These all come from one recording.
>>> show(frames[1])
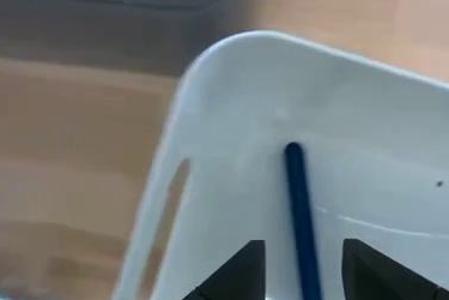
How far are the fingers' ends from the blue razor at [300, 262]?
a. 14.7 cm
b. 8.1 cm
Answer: b
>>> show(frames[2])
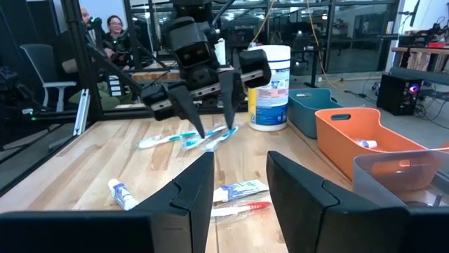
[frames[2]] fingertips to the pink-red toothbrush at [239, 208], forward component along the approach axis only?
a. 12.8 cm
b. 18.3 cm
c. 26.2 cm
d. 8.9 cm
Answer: b
